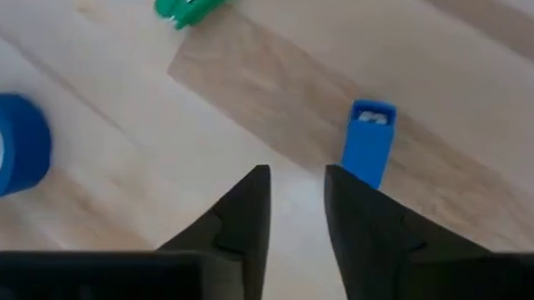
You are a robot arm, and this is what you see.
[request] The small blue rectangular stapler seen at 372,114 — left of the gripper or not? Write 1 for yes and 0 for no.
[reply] 0
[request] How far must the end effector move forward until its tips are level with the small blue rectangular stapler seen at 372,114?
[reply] 3.8 centimetres.
